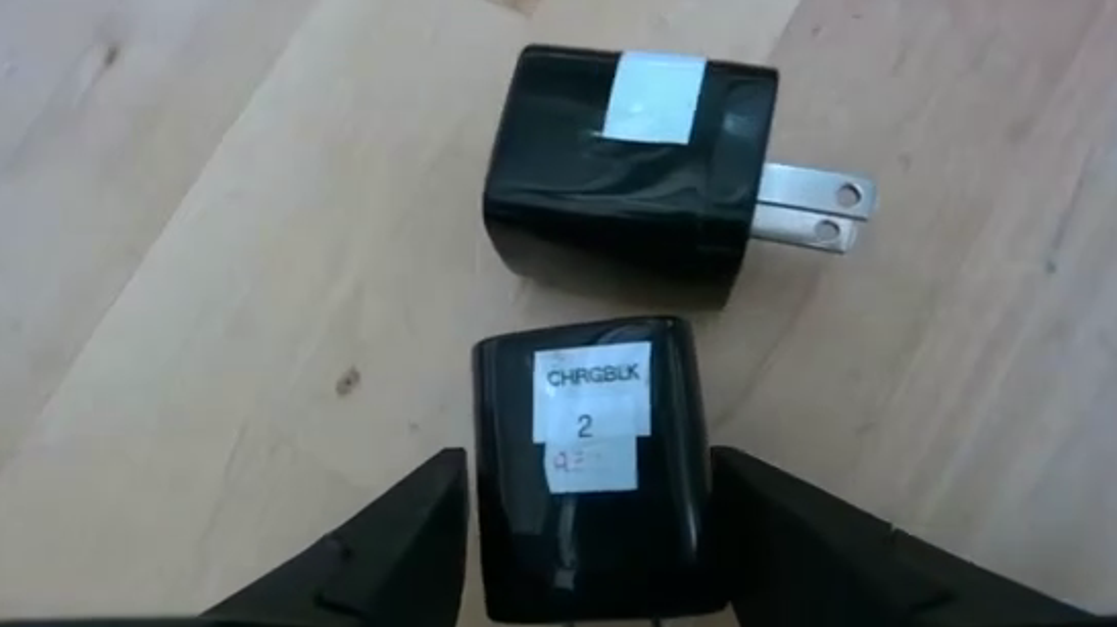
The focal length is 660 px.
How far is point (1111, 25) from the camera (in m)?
0.119
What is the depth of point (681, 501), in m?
0.083
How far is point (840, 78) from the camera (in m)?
0.124
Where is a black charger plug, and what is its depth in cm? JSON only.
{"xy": [632, 182], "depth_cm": 9.3}
